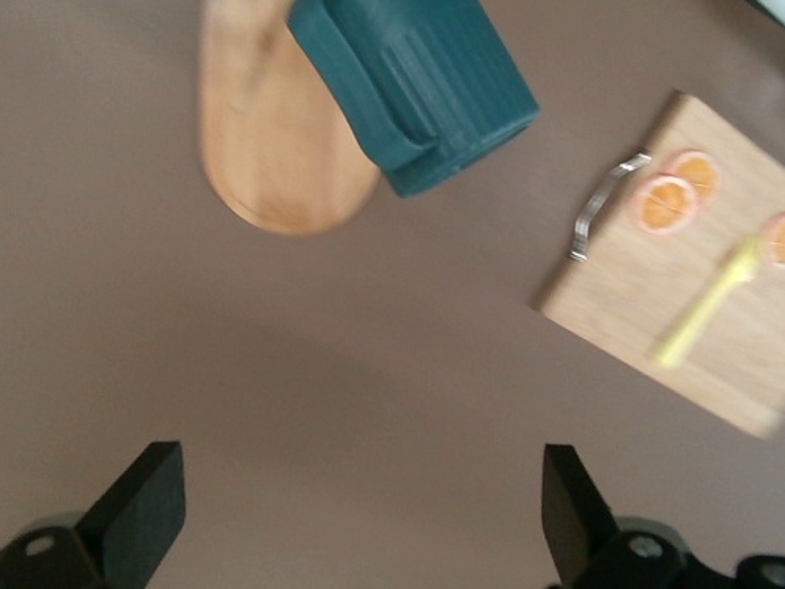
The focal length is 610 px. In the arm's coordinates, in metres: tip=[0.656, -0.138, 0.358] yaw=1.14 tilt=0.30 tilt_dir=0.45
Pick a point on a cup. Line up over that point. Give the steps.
Cup: pixel (390, 22)
Spot straight below the gripper: (287, 210)
Error right in the image: about 0.031 m
Error up in the image: about 0.124 m
Image right, in the arm's axes = (cos(yaw), sin(yaw)) = (cos(1.14), sin(1.14)) = (0.418, 0.909)
Image up, in the arm's axes = (-sin(yaw), cos(yaw)) = (-0.909, 0.418)
Move = error right * image right + error up * image up = 0.031 * (0.418, 0.909) + 0.124 * (-0.909, 0.418) = (-0.100, 0.080) m
Goal = tip + move = (0.656, -0.138) + (-0.100, 0.080) = (0.556, -0.058) m
Distance to move = sqrt((-0.100)^2 + 0.080^2) = 0.128 m
Lined up to begin with (within 0.02 m)? 0.128 >= 0.02, so no
